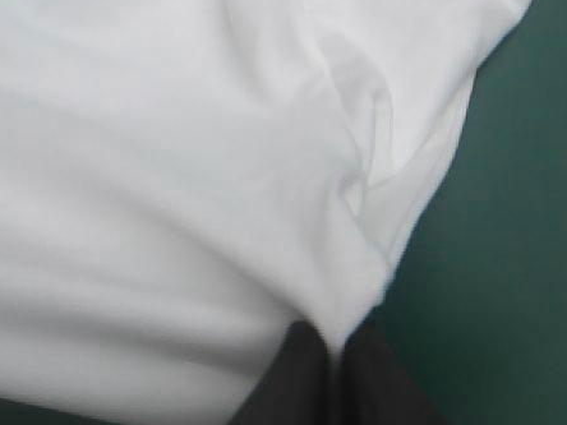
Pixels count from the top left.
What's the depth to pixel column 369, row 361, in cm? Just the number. 9.9
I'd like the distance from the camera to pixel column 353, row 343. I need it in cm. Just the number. 10.6
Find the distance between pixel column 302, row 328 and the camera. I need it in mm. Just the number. 114
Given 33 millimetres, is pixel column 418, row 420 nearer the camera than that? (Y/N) N
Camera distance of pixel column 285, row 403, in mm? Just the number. 88
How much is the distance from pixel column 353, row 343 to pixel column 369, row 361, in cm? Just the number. 0.7
